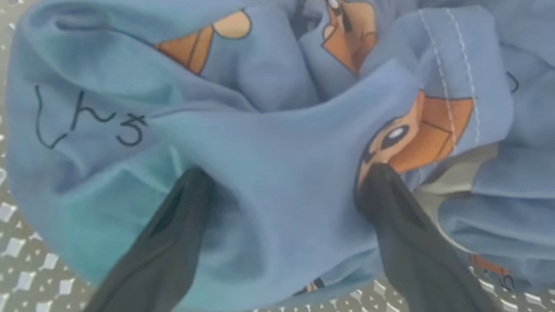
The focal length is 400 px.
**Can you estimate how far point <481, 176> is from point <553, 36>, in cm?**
4.9

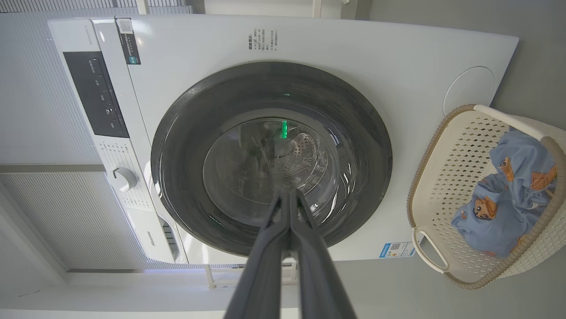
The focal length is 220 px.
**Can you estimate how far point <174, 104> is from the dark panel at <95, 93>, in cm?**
16.7

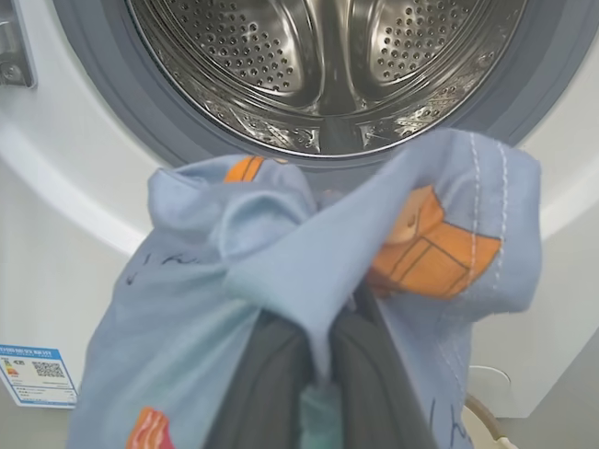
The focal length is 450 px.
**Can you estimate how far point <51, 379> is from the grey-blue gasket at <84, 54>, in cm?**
32.5

